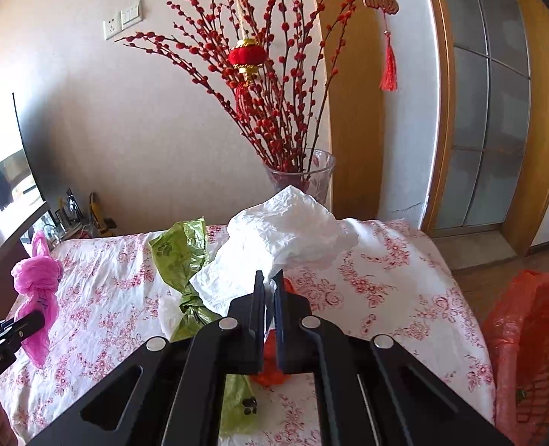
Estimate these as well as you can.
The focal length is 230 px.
Depth reading at the orange-red bag at (269,369) in centimetres? No need to be exact.
=> 15 centimetres
what is distance of the spot at pixel (455,164) to the camera
In centimetres, please. No need to be exact.
=> 90 centimetres
Estimate how far from the lens the crumpled white paper at (289,233) is. In centimetres, please. No need to be exact.
=> 14 centimetres
So how far is the spot at pixel (162,93) from the crumpled white paper at (289,233) in centimetres? No need to be exact.
=> 70 centimetres
Check whether the distance from the camera to the spot at pixel (255,196) exceeds 100 centimetres. (yes/no)
=> no
Could you estimate how far the spot at pixel (209,329) is from the camera in centimetres? No need to be exact.
=> 7 centimetres
